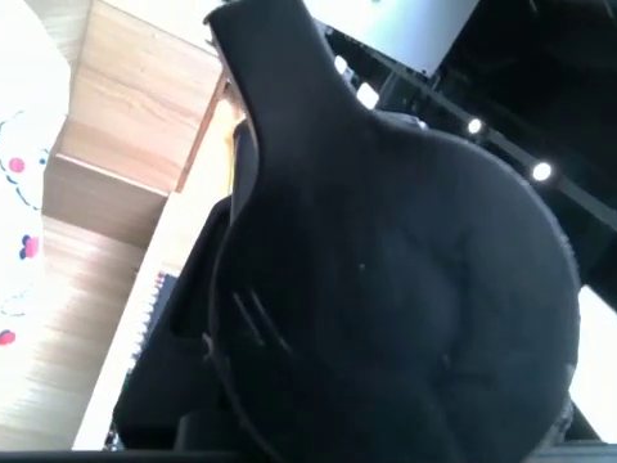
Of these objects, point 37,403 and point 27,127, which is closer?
point 27,127

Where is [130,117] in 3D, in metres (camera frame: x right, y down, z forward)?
(-0.341, -0.219, 0.773)

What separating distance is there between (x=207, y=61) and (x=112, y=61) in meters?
0.170

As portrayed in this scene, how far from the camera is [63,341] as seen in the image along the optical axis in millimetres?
620

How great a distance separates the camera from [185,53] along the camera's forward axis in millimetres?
737

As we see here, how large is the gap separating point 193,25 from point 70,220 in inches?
18.21

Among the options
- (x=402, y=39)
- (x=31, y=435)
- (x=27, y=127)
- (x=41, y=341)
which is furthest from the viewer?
(x=402, y=39)

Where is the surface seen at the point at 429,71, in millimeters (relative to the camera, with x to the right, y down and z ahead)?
(1073, -1431, 3824)

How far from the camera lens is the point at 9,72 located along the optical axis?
1.092 ft

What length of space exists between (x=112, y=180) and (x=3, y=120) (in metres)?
0.499

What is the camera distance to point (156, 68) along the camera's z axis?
740 millimetres

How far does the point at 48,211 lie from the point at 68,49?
0.331 metres

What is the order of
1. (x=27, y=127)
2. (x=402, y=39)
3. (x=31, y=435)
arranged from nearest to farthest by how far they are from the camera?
(x=27, y=127) → (x=31, y=435) → (x=402, y=39)

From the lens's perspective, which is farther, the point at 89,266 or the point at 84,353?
the point at 89,266

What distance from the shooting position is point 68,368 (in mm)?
592

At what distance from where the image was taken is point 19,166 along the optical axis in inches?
13.35

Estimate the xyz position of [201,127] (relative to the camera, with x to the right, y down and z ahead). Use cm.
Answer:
(-21.0, -20.3, 80.1)

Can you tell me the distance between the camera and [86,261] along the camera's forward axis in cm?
77.9

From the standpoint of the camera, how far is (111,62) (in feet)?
2.365

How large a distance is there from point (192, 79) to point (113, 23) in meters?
0.158

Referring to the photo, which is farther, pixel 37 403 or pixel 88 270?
pixel 88 270

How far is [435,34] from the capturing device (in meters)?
3.658

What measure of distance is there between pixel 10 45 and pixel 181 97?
442mm
